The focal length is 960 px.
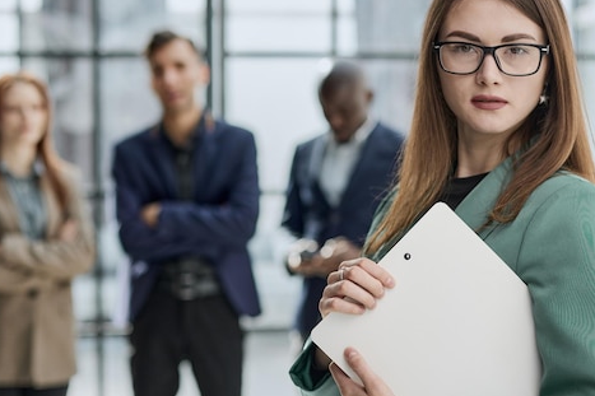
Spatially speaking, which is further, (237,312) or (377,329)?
(237,312)

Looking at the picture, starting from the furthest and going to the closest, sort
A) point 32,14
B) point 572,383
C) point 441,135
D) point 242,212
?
point 32,14, point 242,212, point 441,135, point 572,383

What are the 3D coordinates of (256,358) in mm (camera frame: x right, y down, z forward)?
(-186, 731, 4374)

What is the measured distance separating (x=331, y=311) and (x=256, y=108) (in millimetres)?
3207

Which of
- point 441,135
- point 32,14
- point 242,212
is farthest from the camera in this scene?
point 32,14

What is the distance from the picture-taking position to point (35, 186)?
11.3 feet

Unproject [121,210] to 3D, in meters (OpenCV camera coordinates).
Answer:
(-0.62, 0.04, 3.38)

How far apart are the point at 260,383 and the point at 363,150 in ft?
4.90

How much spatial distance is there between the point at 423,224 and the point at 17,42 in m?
3.40

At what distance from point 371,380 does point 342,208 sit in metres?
2.18

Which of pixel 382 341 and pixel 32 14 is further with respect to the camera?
pixel 32 14

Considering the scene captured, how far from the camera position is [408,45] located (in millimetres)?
4398

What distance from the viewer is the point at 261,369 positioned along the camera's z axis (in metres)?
4.38

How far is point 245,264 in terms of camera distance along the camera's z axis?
3411 millimetres

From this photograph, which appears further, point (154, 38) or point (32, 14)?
point (32, 14)

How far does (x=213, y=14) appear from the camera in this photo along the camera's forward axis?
169 inches

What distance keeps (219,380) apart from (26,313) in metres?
0.72

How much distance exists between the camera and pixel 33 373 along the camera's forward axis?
327 centimetres

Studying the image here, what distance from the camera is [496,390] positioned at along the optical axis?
1.15m

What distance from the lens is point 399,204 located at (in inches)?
56.3

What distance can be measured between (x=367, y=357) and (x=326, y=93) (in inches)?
90.1

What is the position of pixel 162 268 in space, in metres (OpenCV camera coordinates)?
(-0.47, 0.25, 3.36)

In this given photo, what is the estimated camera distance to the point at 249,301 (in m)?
3.37
